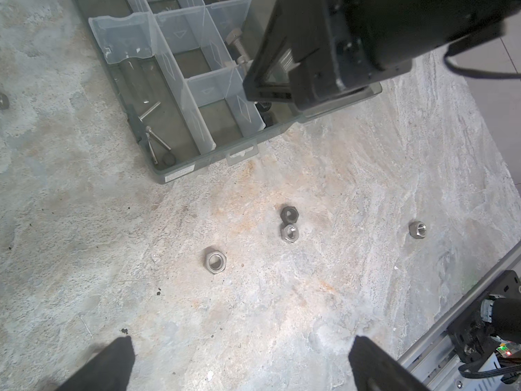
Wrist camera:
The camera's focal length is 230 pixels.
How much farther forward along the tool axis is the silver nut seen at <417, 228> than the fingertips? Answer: About 26.2 cm.
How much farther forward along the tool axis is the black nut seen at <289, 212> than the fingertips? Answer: About 22.5 cm.
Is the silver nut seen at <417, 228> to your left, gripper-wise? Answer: No.
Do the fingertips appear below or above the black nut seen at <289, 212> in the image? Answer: In the image, the fingertips are below the black nut seen at <289, 212>.
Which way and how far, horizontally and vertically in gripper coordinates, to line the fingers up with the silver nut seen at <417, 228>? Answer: Move the gripper 28.5 cm to the right and 10.1 cm down.
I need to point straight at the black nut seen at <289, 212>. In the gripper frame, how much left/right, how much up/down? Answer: The alignment correction needed for the black nut seen at <289, 212> in the gripper frame is 6.7 cm to the right and 5.5 cm down.
